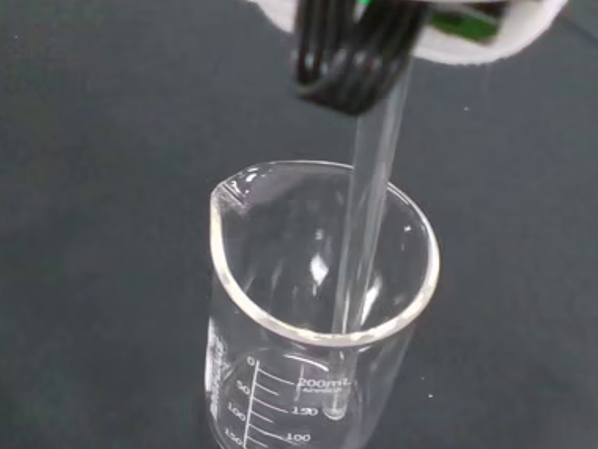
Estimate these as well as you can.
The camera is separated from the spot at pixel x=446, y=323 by 38.8 cm.
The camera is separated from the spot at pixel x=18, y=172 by 41.4 cm.
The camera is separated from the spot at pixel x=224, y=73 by 47.1 cm.
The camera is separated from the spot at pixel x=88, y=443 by 33.6 cm.
